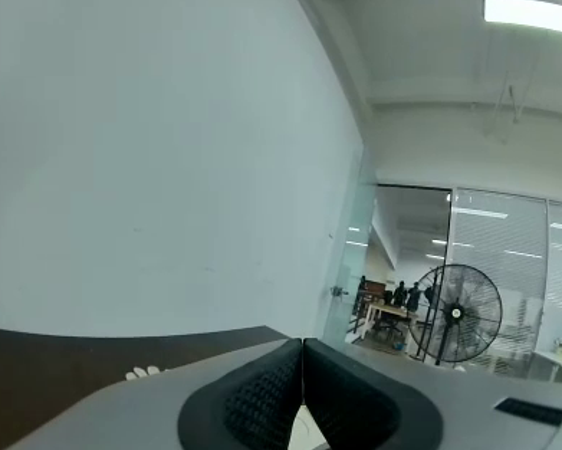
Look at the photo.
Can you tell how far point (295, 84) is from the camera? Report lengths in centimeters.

That's 111.0 cm.

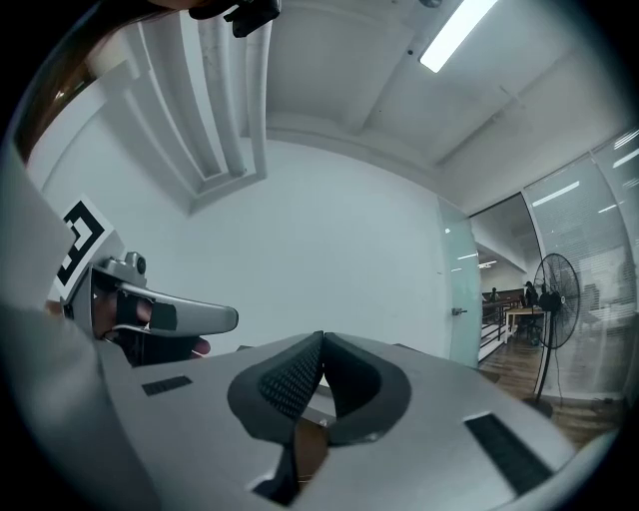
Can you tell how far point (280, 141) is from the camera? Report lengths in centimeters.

That's 129.9 cm.

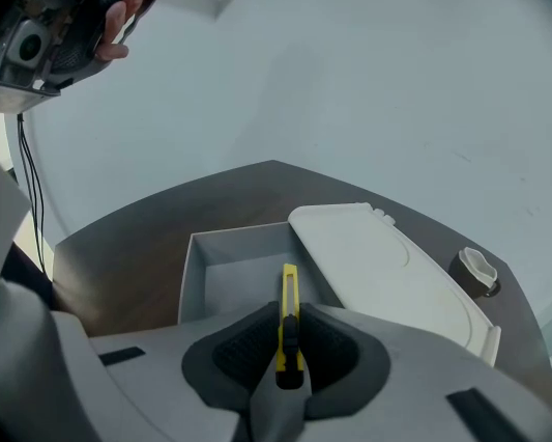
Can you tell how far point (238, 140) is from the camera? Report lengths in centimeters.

That's 70.3 cm.

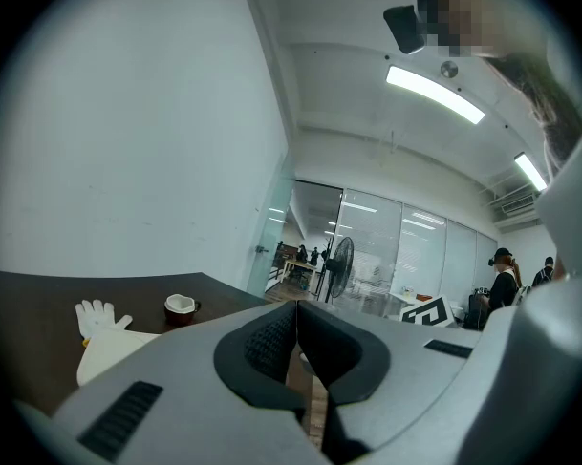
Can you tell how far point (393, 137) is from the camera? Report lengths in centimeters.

That's 218.0 cm.

